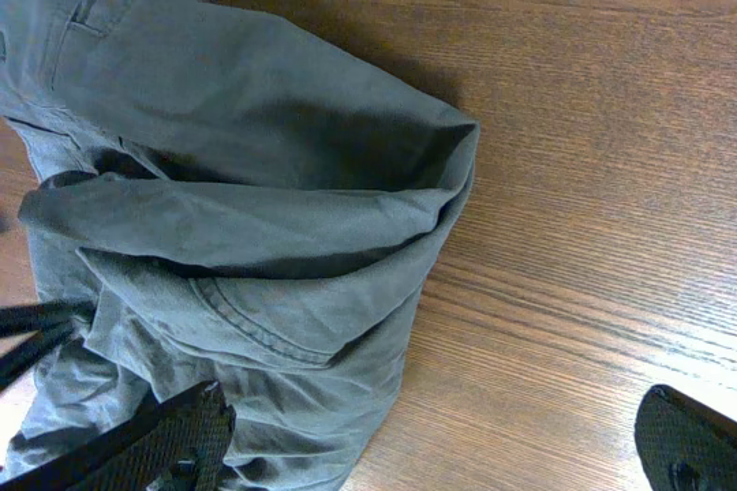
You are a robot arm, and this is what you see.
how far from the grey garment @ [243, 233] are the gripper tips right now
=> Approximately 11.9 centimetres
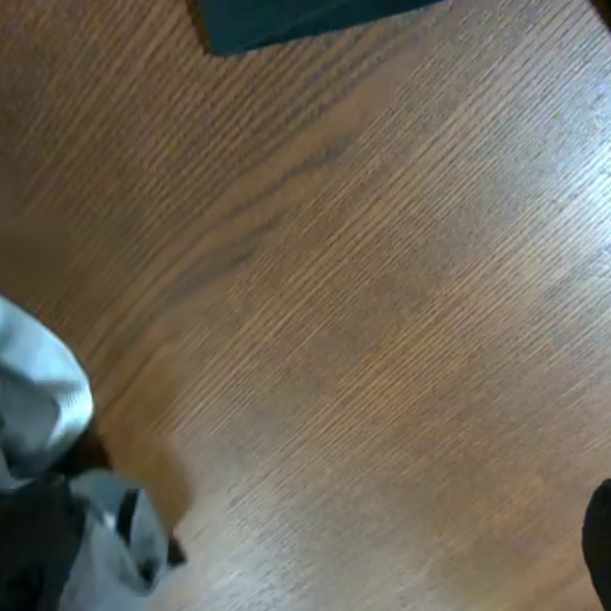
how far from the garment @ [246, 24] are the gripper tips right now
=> Approximately 14.5 centimetres
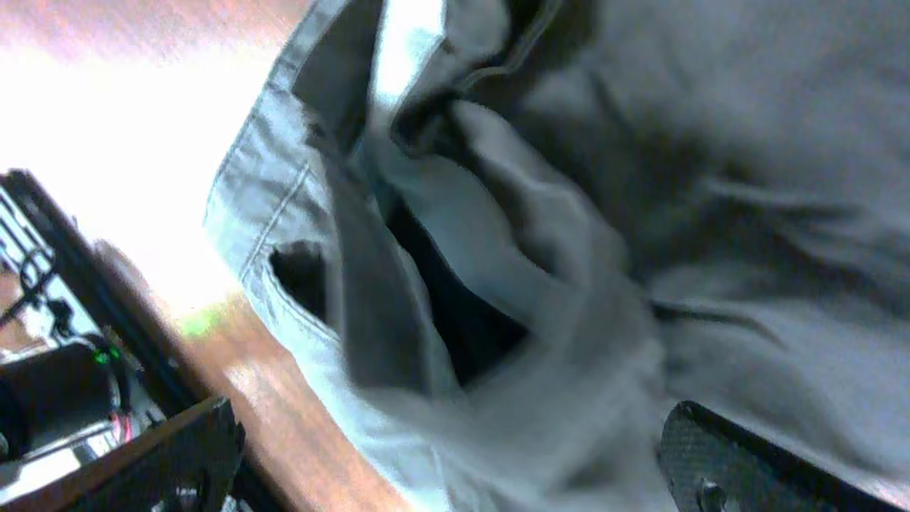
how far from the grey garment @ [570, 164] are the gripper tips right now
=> Approximately 13.5 centimetres
